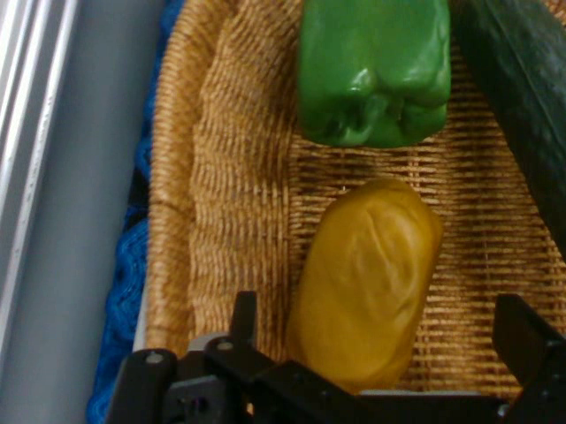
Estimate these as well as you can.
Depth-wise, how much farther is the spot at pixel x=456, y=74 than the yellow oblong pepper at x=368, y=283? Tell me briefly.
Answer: About 6.7 cm further away.
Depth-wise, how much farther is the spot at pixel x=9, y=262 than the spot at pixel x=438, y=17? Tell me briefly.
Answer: About 19.1 cm further away.
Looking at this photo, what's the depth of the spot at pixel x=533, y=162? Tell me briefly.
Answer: Looks like 20.6 cm.
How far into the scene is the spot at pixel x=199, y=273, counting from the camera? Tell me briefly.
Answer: Around 22.2 cm.
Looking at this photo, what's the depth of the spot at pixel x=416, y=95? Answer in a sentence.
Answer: Its depth is about 21.1 cm.
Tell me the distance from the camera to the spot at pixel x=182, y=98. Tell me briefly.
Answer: Close to 21.5 cm.
